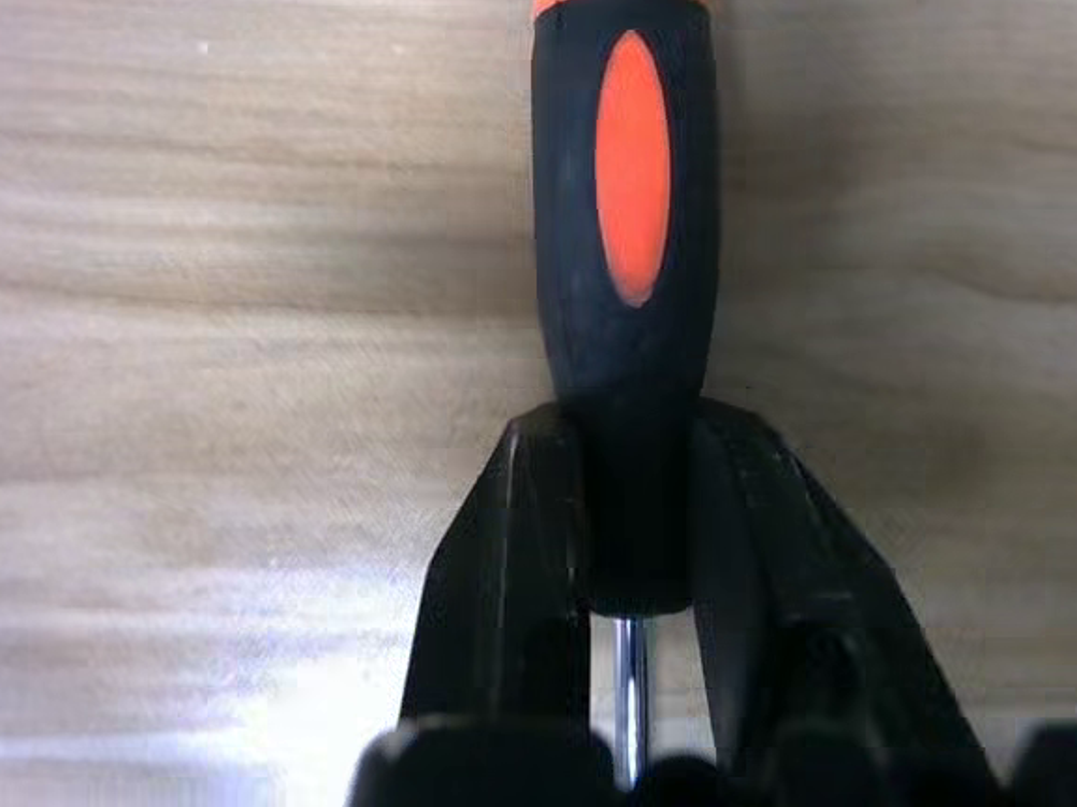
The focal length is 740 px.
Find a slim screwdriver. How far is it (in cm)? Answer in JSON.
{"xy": [623, 228], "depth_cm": 8.7}
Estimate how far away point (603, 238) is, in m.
0.09
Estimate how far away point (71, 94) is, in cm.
10.9
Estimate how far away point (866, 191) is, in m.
0.11
